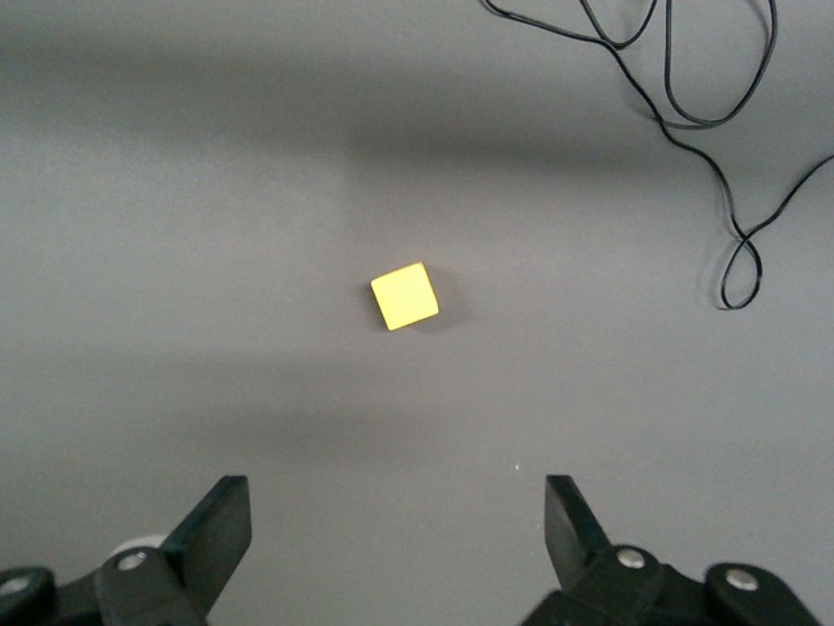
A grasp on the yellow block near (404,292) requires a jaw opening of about 5.1 centimeters.
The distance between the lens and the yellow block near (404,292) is 47.1 centimeters.
